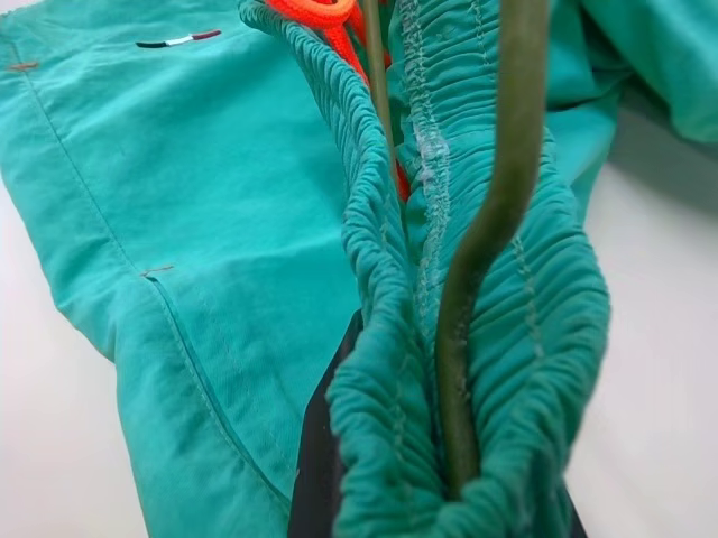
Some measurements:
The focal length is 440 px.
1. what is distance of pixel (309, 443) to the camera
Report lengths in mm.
61
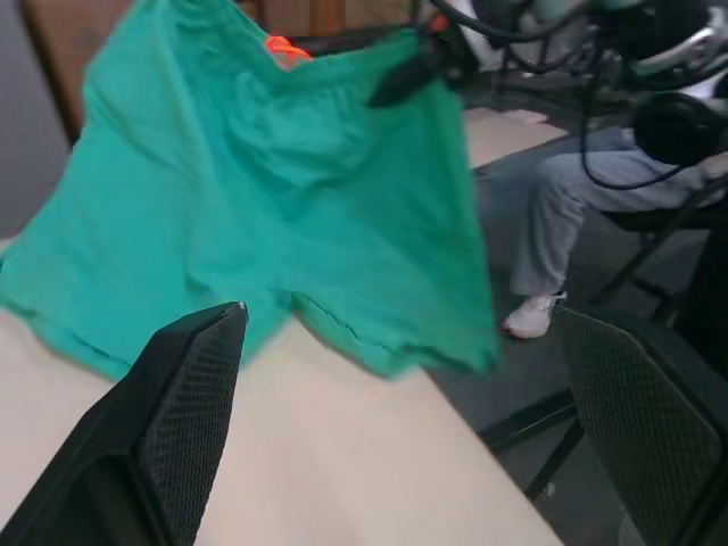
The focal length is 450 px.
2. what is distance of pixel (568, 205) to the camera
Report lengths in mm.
1171
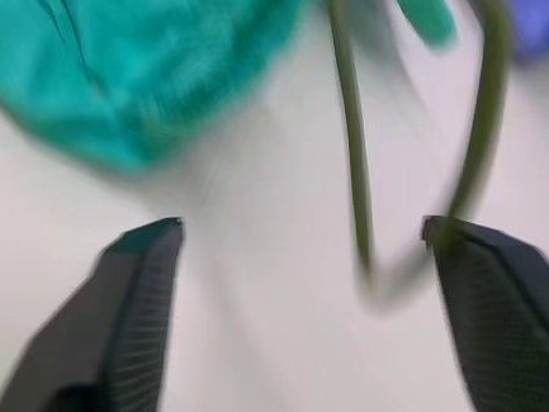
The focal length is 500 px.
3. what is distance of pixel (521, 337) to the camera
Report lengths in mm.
70
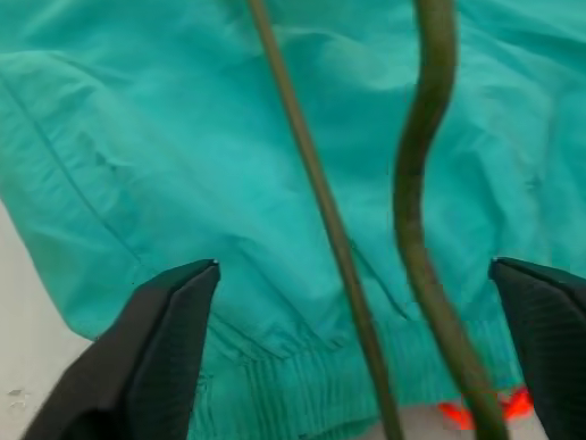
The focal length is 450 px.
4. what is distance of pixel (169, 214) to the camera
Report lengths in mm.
137
